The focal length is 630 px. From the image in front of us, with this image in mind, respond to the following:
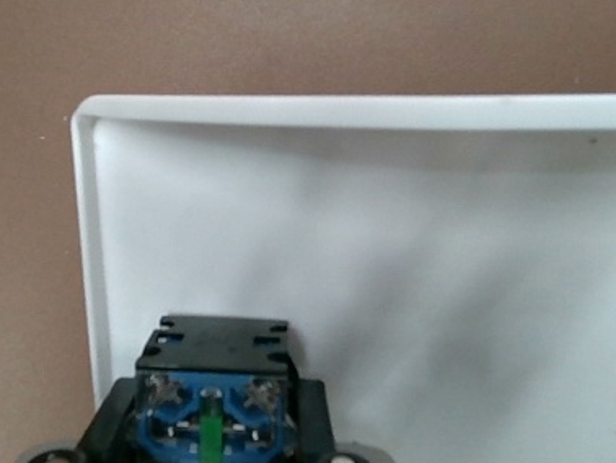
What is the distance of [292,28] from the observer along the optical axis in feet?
0.714

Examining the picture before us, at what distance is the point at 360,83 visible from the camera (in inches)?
8.74

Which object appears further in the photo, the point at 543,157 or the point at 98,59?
the point at 98,59

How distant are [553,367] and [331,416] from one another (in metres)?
0.060

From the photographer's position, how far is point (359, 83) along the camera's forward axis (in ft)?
0.728

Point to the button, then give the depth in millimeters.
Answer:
(212, 423), 137 millimeters

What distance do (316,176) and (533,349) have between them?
70mm

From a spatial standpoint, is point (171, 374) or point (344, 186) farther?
point (344, 186)

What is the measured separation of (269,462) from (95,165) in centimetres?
8.2

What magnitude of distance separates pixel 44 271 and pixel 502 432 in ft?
0.576

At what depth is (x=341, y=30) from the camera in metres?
0.217

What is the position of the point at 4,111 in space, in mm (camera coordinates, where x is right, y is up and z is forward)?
(-115, 45, 229)

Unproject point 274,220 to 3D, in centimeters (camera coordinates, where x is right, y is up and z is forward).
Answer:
(-0.9, 0.3, 16.3)

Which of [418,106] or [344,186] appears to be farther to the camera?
[344,186]

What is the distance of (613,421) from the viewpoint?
16.8 centimetres

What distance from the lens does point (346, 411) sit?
0.590 feet

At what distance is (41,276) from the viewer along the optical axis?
0.246 m

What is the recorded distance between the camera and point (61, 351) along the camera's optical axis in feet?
0.837
